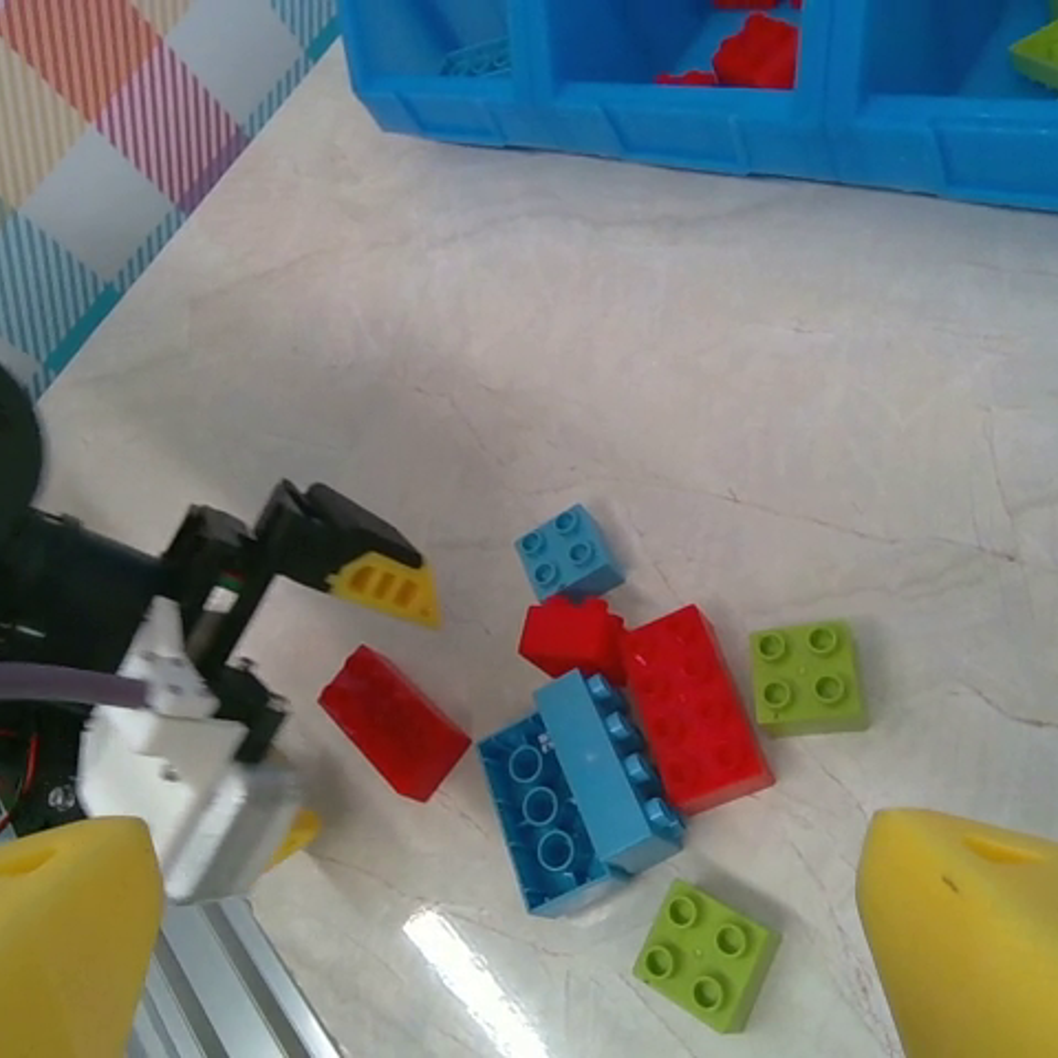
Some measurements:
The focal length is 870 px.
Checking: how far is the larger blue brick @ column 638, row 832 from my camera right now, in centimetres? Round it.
That's 27cm.

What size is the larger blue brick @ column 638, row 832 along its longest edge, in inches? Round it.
Approximately 3in.

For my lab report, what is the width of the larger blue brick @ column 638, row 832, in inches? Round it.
Approximately 1in.

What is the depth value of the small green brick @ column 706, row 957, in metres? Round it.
Its depth is about 0.25m.

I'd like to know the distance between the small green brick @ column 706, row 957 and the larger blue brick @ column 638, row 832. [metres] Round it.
Somewhere around 0.04m.

